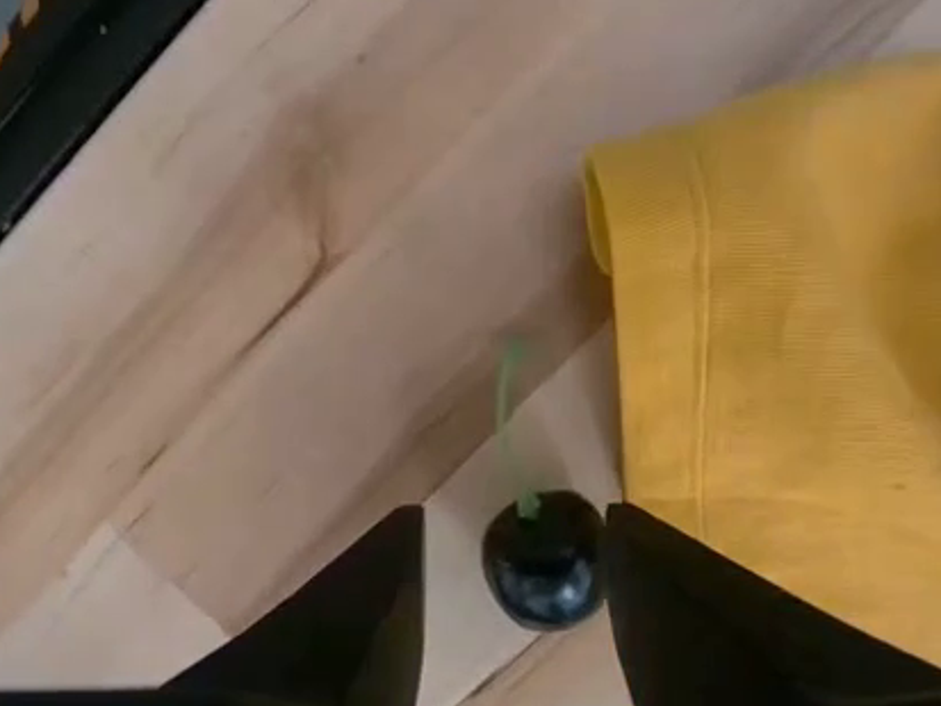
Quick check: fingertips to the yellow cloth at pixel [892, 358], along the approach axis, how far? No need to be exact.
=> roughly 2 centimetres
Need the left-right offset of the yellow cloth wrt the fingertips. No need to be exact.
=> right: 6 centimetres
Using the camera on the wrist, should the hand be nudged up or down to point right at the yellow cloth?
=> up
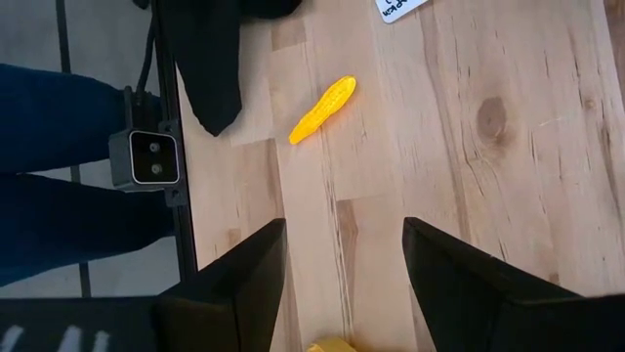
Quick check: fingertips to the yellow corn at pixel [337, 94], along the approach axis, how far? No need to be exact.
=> roughly 13 centimetres
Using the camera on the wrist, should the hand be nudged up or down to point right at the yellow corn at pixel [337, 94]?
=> up
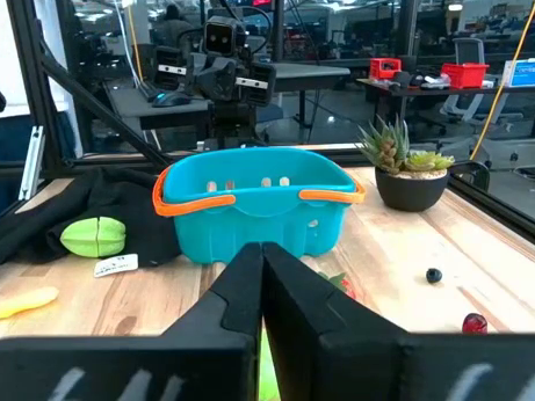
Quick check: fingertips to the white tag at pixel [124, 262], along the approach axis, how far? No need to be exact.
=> roughly 29 centimetres
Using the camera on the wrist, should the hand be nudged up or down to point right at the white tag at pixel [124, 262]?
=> down
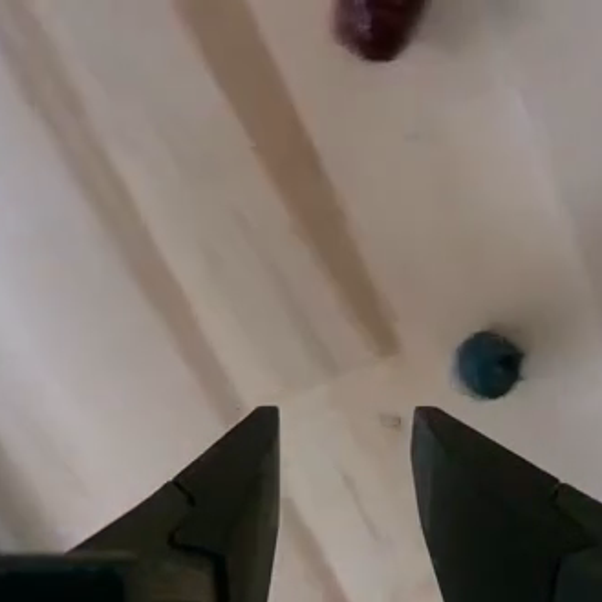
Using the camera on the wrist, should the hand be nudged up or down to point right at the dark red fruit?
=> up
